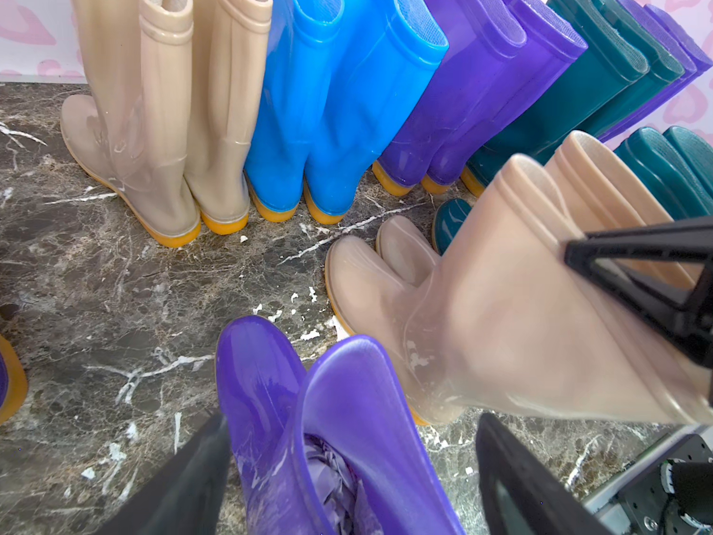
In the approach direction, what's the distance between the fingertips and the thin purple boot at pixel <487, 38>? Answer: About 30.9 cm.
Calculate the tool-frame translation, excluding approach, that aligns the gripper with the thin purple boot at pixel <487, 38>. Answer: Right by 13.6 cm and up by 12.0 cm.
